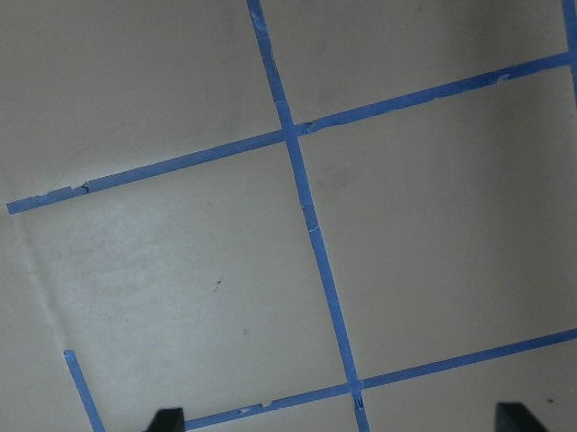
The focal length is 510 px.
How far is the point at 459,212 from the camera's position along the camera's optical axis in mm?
428

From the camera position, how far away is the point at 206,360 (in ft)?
1.513

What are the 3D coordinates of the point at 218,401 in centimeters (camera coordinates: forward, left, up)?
(46.9, 6.5, -17.4)

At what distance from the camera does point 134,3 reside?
0.401m

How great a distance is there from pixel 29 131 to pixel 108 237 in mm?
107

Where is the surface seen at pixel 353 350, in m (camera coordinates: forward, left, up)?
(0.456, -0.059, -0.123)

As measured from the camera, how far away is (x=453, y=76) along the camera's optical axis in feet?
1.333

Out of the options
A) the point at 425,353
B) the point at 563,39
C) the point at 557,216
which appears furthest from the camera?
the point at 425,353

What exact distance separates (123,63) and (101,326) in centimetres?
22.8

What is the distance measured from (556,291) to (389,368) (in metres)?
0.164

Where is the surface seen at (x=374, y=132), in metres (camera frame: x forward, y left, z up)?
(0.417, -0.071, 0.068)

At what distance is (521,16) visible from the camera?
39.6 cm

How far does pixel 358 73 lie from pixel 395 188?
0.325 feet

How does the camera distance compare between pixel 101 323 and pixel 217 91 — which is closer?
pixel 217 91

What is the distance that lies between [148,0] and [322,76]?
14.7 cm

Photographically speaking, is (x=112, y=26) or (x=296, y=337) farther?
(x=296, y=337)

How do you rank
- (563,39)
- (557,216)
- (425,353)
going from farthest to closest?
1. (425,353)
2. (557,216)
3. (563,39)

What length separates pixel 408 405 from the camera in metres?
0.466

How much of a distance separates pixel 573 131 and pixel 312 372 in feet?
1.003

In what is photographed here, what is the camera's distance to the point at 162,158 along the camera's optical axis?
0.425 meters

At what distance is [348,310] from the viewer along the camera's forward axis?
448 mm

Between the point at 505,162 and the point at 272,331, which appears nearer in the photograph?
the point at 505,162

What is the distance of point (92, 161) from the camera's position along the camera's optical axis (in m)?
0.427
